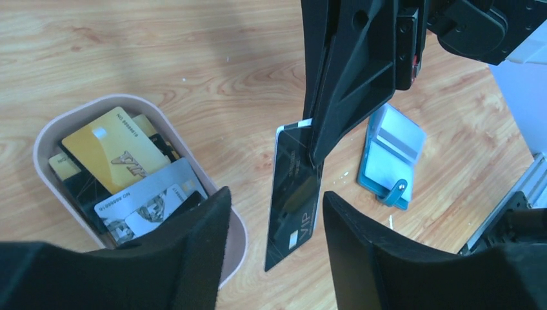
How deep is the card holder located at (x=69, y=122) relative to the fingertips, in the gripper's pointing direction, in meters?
0.081 m
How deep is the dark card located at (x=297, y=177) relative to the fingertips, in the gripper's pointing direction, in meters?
0.013 m
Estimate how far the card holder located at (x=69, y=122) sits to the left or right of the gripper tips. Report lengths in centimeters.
Left: 17.1 cm
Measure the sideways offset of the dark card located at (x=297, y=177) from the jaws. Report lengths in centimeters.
Right: 1.1 cm
